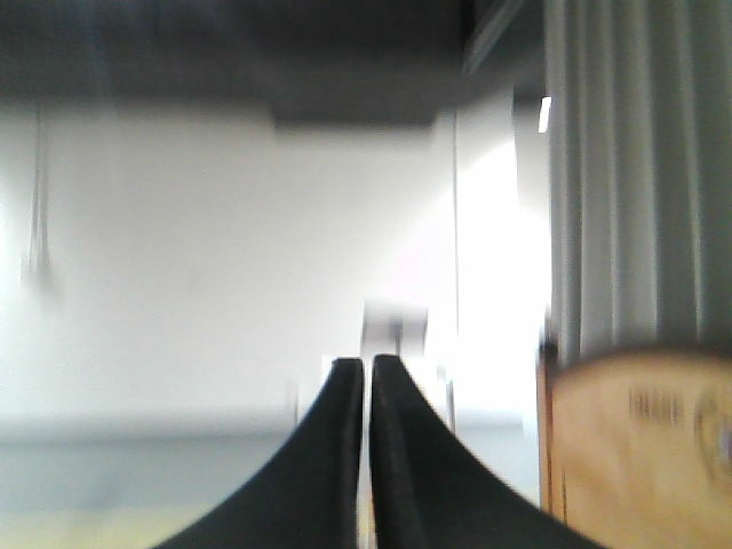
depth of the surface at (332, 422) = 0.3 feet
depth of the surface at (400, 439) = 0.3 feet
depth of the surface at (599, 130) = 4.4 feet
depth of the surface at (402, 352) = 7.8 feet
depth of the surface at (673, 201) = 3.7 feet
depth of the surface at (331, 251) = 9.9 feet
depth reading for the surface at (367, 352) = 7.8 feet
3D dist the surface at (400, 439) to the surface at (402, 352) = 7.6 feet
